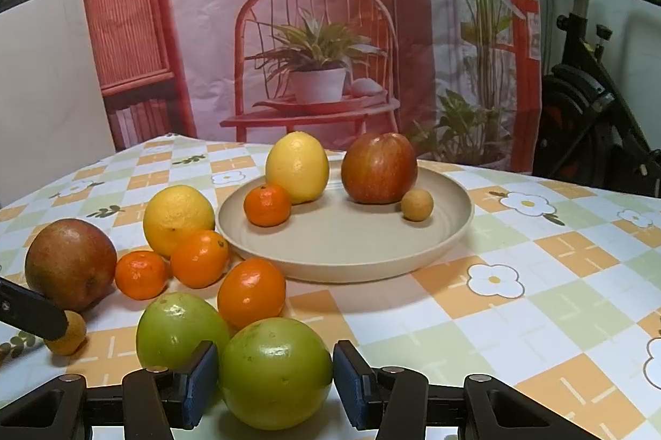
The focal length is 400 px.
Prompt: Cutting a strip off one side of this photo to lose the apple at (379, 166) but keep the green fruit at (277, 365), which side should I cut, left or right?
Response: right

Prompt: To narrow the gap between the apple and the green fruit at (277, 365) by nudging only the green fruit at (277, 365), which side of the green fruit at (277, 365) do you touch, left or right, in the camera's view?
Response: left

